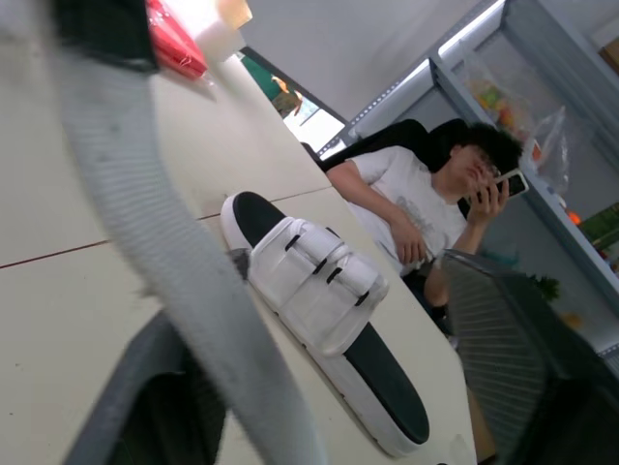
Prompt: Depth reading at the surface at 299,324 in inches?
Response: Approximately 11.7 in

Prompt: Depth reading at the surface at 456,298 in inches?
Response: Approximately 3.7 in

Prompt: Depth reading at the surface at 258,94 in inches?
Response: Approximately 26.2 in

Prompt: Depth reading at the surface at 360,316 in inches?
Response: Approximately 11.5 in

